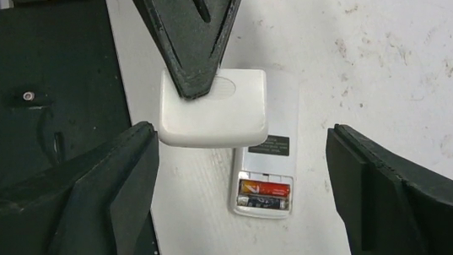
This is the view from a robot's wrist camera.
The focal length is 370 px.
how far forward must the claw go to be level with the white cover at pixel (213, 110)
0.6 in from the fingertips.
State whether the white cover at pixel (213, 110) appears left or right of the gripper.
Left, I think.
